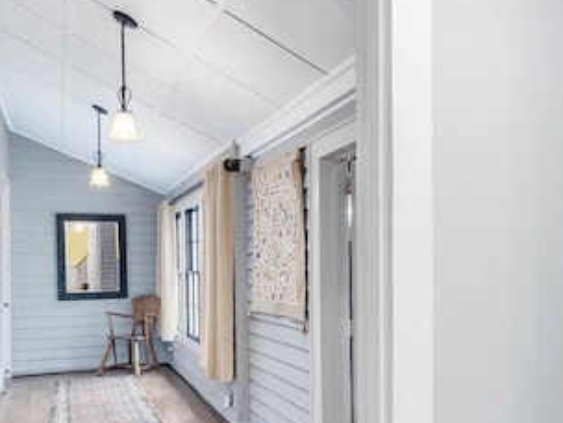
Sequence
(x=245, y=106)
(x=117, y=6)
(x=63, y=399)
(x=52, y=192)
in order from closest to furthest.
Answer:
(x=117, y=6), (x=245, y=106), (x=63, y=399), (x=52, y=192)

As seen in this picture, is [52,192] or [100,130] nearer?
[100,130]

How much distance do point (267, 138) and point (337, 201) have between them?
2.77 feet

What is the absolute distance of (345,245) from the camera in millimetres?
3272

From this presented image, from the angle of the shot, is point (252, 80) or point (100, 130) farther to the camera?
point (100, 130)

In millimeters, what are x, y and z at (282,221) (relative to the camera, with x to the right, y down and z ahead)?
(17, 78, 3684)

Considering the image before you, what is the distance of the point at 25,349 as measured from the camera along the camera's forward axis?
6.88m

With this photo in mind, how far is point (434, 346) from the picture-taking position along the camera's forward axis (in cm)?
140

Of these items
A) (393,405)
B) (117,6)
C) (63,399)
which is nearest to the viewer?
(393,405)

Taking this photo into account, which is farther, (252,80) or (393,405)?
(252,80)

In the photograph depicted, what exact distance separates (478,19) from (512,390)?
3.23ft

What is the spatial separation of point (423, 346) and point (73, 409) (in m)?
4.60

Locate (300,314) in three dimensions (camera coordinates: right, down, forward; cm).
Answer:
(12, 61, 336)

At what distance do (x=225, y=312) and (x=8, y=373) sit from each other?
3591 mm

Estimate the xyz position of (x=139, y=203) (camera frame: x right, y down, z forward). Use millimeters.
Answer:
(-1758, -63, 7667)

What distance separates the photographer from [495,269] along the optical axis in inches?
58.9

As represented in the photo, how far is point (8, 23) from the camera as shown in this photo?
12.9 ft

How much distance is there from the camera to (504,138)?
155 cm

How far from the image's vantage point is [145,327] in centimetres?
720

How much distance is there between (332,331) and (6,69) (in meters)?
3.49

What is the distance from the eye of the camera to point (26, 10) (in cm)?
363

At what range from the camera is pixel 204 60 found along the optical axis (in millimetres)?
3359

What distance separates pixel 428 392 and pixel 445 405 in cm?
7
